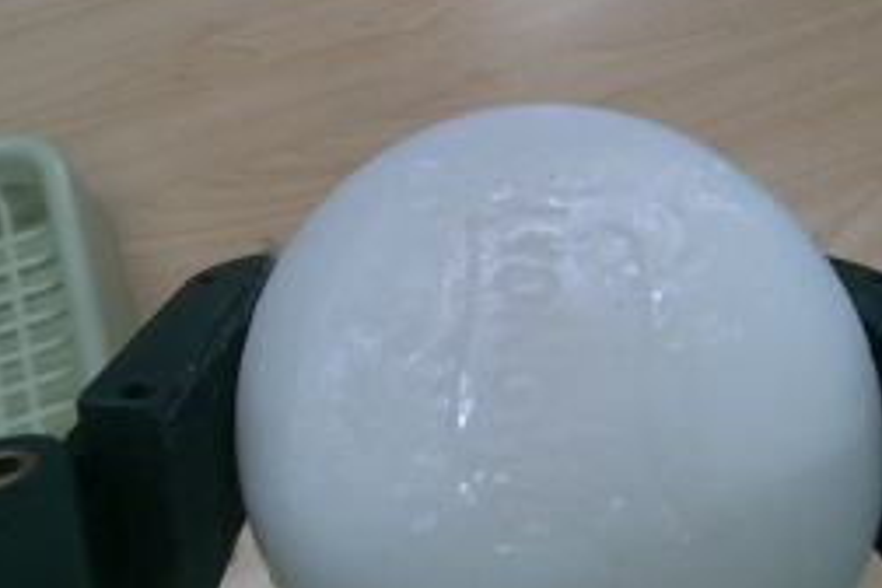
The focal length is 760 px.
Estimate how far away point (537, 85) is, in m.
0.279
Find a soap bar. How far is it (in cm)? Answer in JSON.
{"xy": [561, 414], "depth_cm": 6.6}
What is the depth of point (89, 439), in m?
0.066
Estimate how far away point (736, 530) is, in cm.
6.3
